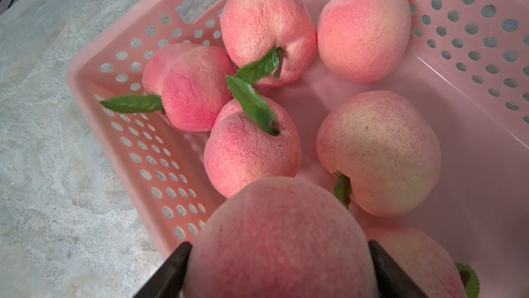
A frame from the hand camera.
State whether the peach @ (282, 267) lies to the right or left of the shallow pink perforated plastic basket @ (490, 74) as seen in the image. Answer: left
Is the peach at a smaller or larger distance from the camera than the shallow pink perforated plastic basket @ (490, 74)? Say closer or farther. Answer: closer
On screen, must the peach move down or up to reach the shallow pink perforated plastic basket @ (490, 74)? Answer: up
